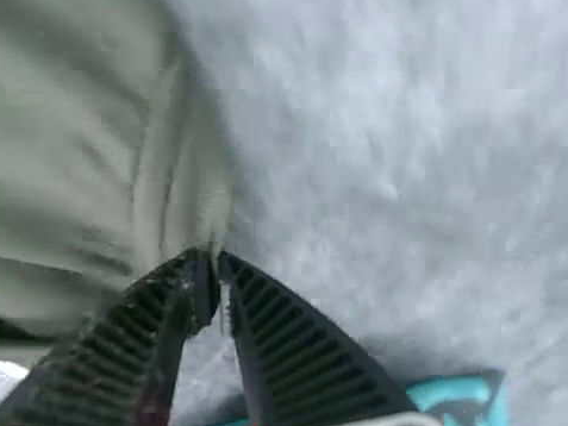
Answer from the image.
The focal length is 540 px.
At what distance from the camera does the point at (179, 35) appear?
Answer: It's 133 mm away.
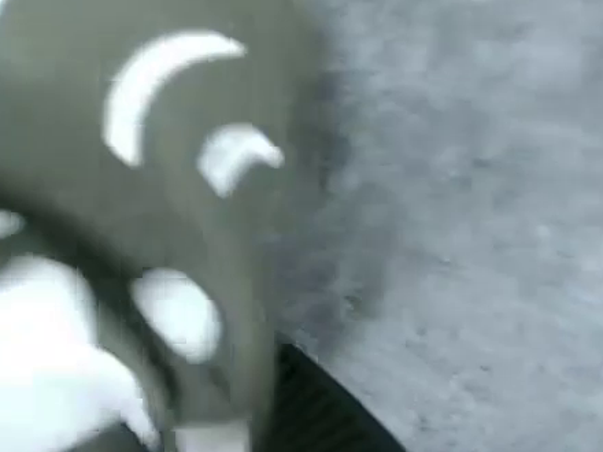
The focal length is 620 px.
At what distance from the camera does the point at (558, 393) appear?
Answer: It's 204 mm away.
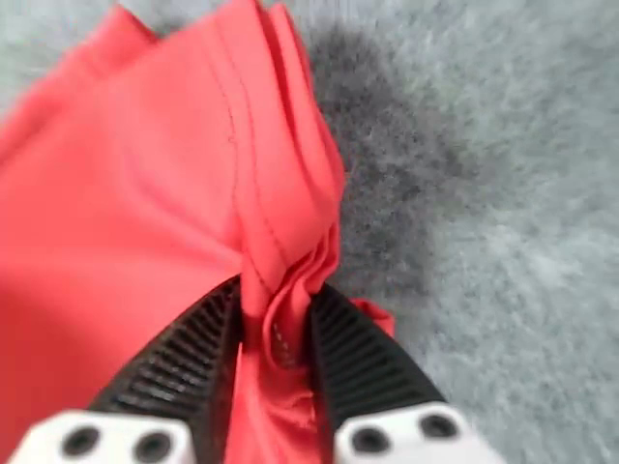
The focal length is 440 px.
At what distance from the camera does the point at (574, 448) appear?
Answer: It's 148 mm away.
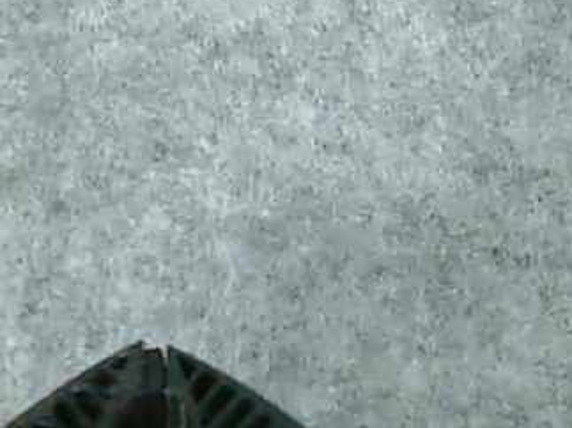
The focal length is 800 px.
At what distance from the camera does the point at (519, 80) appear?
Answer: It's 186 mm away.
